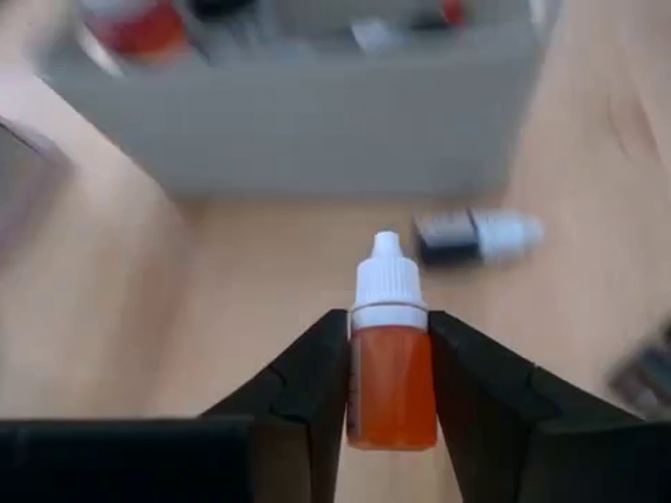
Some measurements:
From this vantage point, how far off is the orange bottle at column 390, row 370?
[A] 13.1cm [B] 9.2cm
[B]
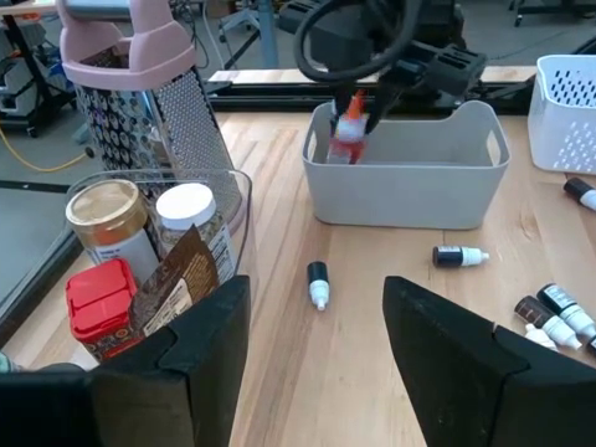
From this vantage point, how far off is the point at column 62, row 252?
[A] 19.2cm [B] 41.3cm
[B]
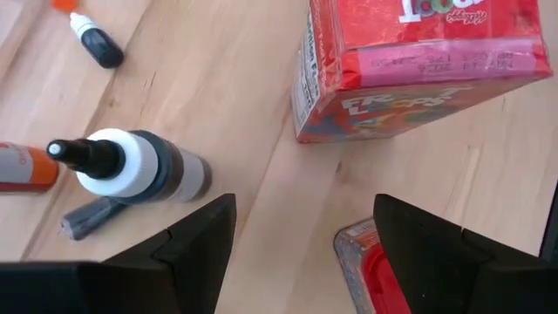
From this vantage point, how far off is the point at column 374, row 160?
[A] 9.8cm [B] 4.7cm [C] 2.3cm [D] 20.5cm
[D]
